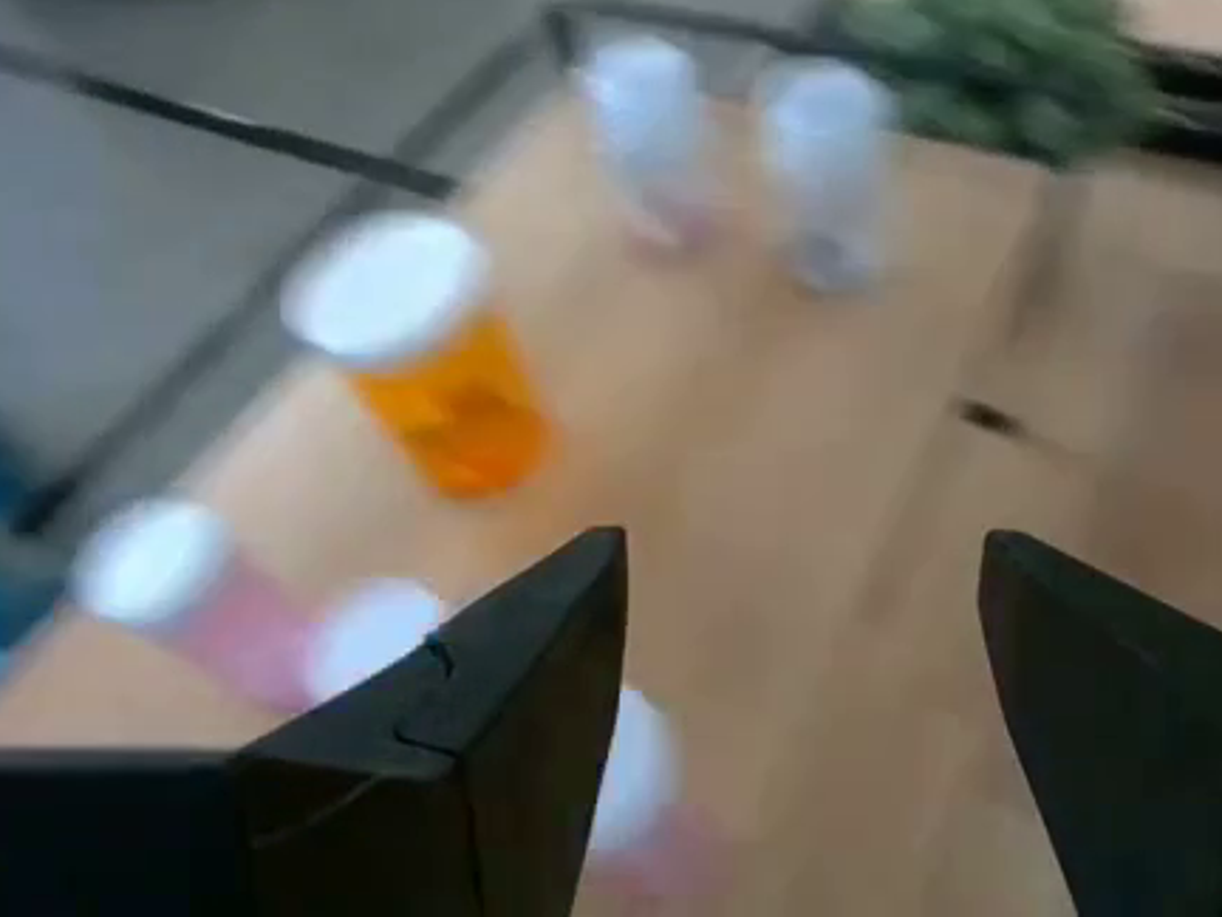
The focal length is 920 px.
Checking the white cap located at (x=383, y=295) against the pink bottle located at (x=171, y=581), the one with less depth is the pink bottle.
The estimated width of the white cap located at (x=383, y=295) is 1.7 inches.
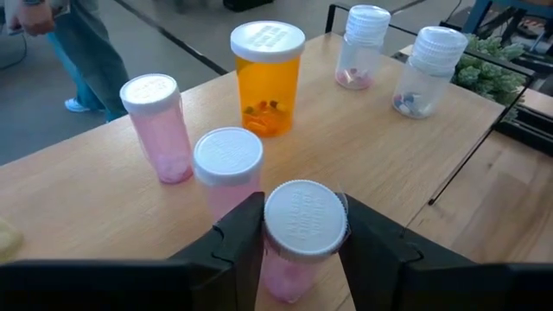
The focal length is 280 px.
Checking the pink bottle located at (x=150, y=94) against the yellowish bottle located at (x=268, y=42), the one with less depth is the pink bottle.
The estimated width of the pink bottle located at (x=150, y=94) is 1.0 inches.
